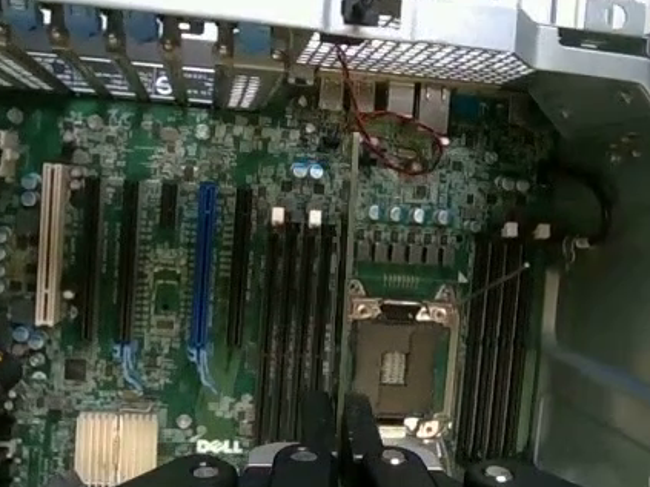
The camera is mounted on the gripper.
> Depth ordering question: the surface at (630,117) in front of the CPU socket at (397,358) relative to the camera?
yes
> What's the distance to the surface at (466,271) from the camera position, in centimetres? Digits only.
37
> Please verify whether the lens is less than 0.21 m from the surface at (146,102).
no
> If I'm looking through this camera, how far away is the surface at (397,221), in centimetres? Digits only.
36
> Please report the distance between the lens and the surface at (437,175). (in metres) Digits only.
0.36
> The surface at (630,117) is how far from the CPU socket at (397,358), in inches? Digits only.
7
